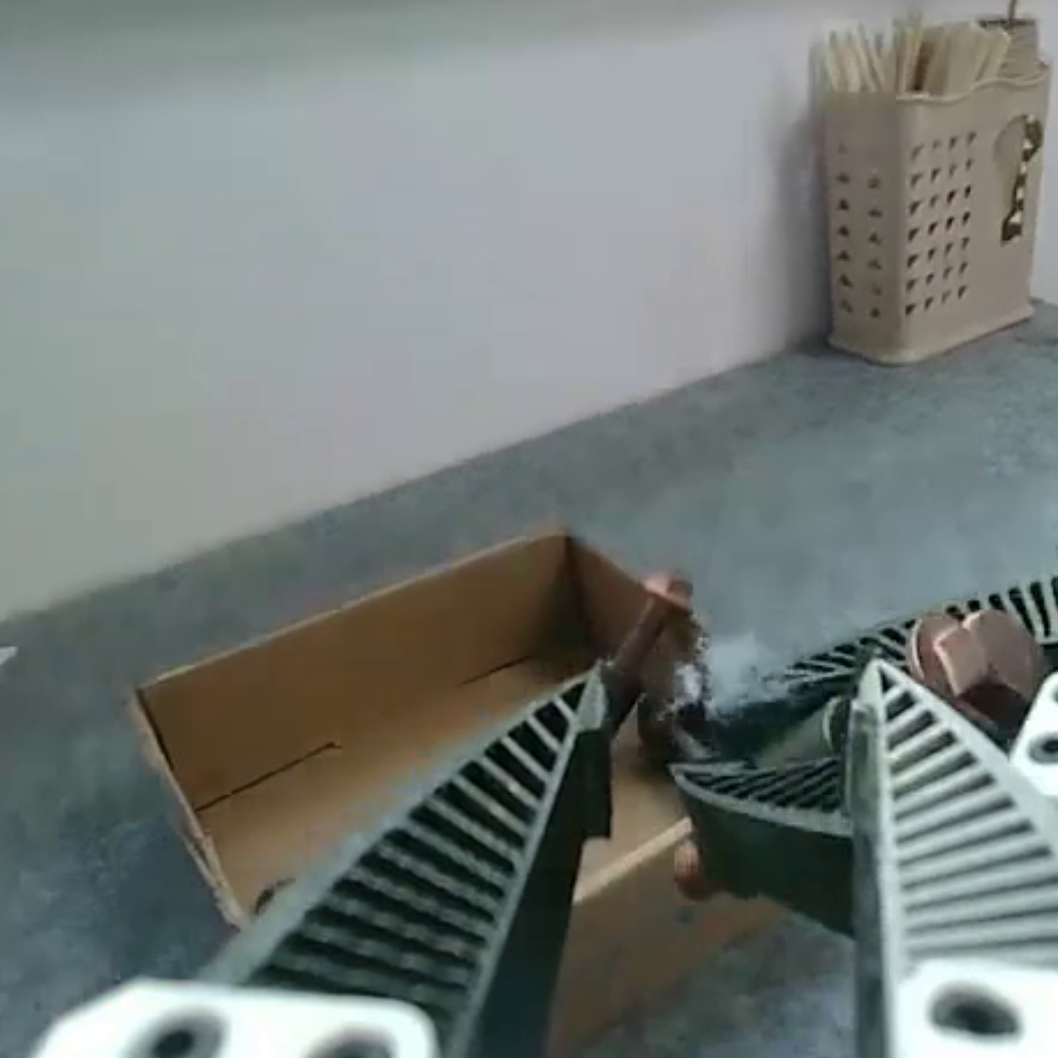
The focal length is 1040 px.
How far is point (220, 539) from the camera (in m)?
0.607
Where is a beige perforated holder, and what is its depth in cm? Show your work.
Location: (934, 213)
Endpoints: (935, 97), (945, 347)
Span in the image = √((945 - 935)² + (347 - 97)²) = 250 px
True span ≈ 17.9 cm
Depth = focal length × true span / span in the image = 1040 × 17.9 / 250 = 74.5 cm
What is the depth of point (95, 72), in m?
0.493
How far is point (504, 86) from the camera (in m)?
0.603
